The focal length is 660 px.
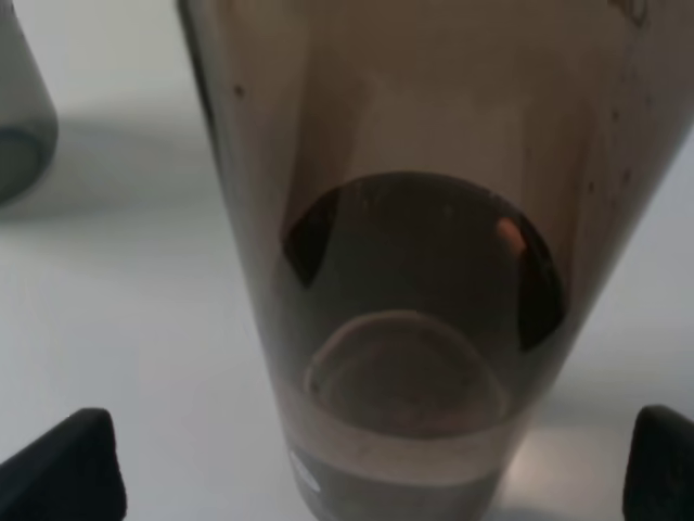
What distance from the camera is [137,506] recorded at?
179 millimetres

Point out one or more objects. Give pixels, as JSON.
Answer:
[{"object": "bottle", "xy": [401, 271]}]

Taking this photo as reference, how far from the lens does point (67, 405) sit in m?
0.195

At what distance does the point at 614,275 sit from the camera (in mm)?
225

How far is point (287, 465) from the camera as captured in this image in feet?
0.613

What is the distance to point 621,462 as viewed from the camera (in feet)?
0.617

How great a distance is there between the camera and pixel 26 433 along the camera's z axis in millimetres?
190
